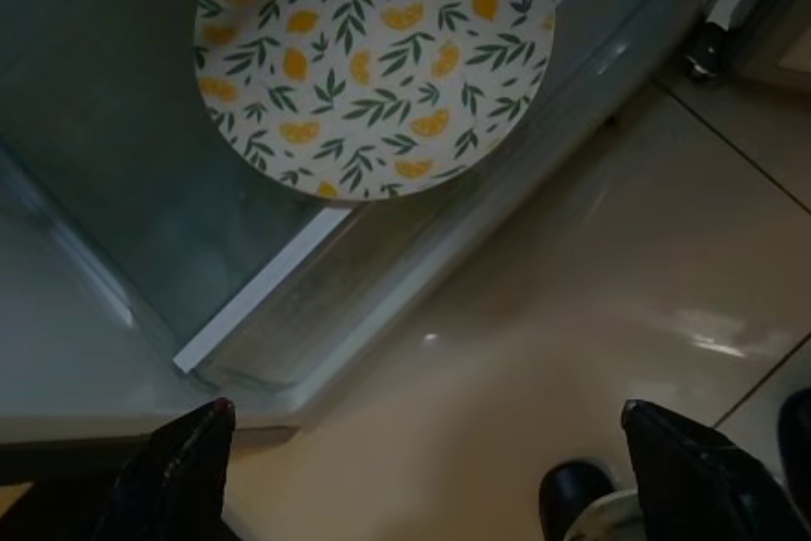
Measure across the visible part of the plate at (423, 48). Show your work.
Actual size ≈ 13.2 cm
Edges: (195, 48), (550, 48)
Size in the image = 550 - 195 = 355 px
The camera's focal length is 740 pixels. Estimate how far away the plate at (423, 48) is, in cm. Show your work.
Depth = focal length · actual size / size in the image = 740 · 13.2 / 355 = 27.5 cm
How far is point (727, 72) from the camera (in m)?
0.51
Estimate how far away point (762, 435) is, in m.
0.53
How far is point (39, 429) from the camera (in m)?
0.18
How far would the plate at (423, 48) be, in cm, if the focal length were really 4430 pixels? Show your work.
Depth = focal length · actual size / size in the image = 4430 · 13.2 / 355 = 164.7 cm
